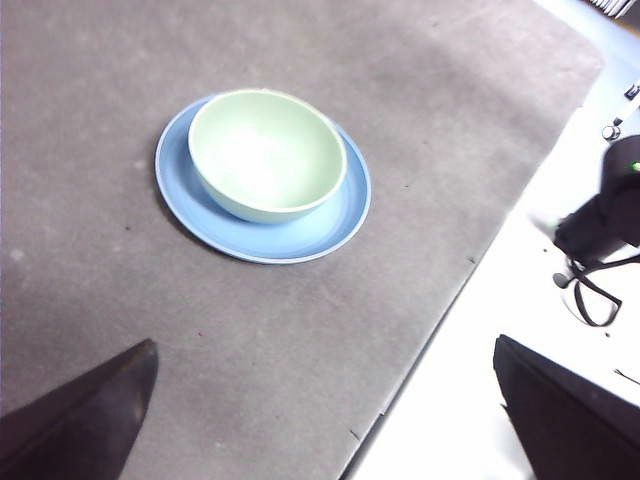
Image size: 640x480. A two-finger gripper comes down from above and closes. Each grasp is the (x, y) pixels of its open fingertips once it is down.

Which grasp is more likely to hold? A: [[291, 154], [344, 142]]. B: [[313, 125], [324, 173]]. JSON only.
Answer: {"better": "A", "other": "finger_hits_object"}

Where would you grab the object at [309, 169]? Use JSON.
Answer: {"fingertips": [[182, 153], [275, 181]]}

